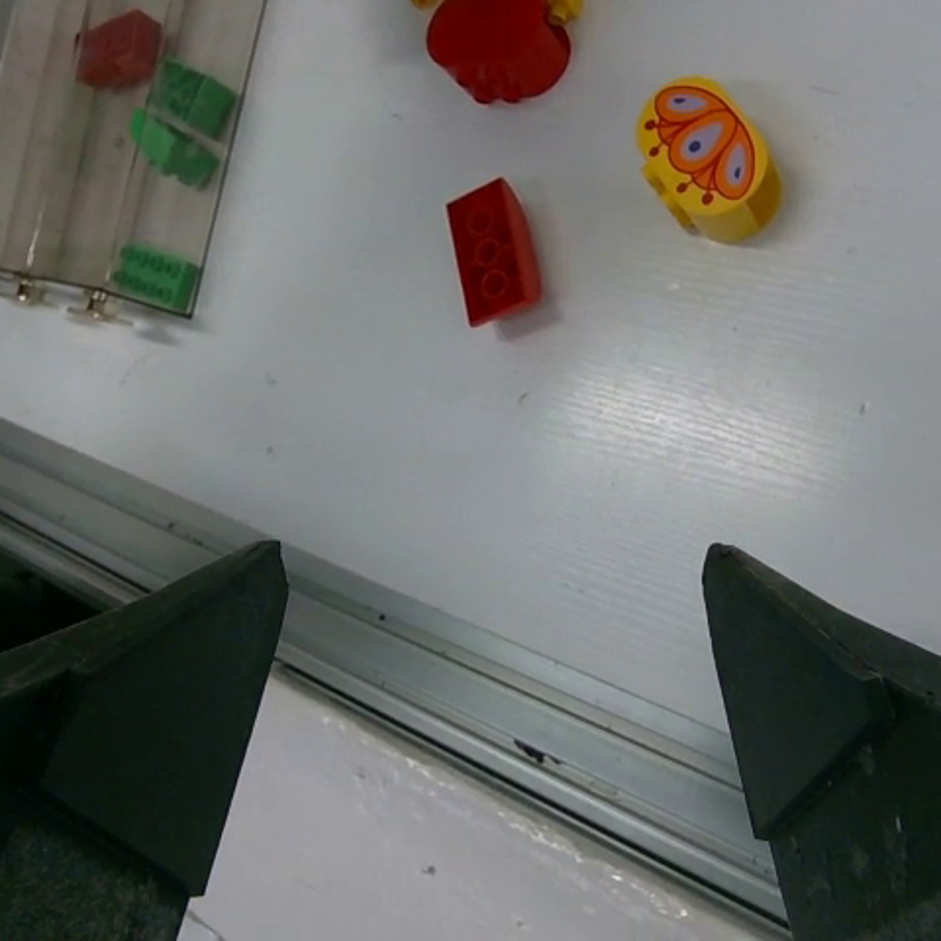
Gripper yanks the green lego located at (x=161, y=279) sideways, camera view: which way does it go, left or right?

right

If the green lego located at (x=161, y=279) were shoved straight away from the red lego located at (x=496, y=263), which way would it slide in the camera's view, right or left?

left

To grab the yellow lego located at (x=710, y=171) from the side while staying clear of the red lego located at (x=496, y=263), approach from its right or left side, camera's view?

right

